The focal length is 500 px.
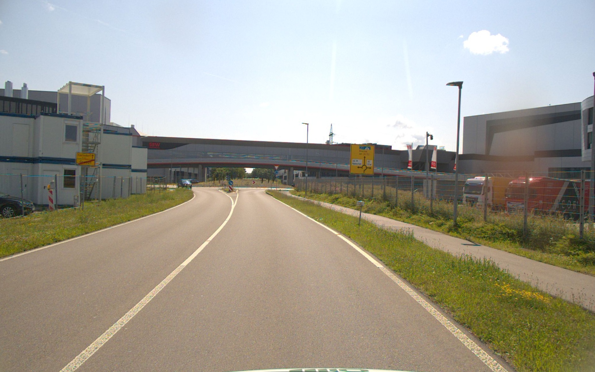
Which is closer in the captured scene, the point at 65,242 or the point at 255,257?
the point at 255,257

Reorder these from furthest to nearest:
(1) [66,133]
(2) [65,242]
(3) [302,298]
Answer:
(1) [66,133] → (2) [65,242] → (3) [302,298]

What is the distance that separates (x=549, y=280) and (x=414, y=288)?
2.89 m

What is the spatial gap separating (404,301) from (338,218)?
1348 cm

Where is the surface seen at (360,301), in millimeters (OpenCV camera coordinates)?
(757, 1476, 6525)

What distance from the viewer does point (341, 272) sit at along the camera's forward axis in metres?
8.78

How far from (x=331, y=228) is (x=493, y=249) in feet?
18.1

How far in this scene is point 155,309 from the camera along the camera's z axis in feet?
19.9

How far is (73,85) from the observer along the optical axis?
36.6 m

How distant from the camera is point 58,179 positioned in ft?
104

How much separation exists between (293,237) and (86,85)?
1150 inches

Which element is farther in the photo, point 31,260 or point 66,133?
point 66,133

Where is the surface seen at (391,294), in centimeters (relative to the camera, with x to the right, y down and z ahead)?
(125, 149, 704)

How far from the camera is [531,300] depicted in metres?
6.45

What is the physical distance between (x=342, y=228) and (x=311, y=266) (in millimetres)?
7154

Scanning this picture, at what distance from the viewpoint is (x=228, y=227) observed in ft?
56.5

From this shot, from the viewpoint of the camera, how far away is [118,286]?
24.5 ft

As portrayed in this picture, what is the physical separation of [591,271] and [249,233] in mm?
8837

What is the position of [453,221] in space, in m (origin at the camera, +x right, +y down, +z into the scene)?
(5.55, 1.34, 18.40)

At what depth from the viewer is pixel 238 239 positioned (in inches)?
532

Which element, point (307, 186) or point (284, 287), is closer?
point (284, 287)

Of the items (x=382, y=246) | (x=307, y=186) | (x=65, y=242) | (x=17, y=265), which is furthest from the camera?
(x=307, y=186)

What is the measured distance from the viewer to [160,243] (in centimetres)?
1285
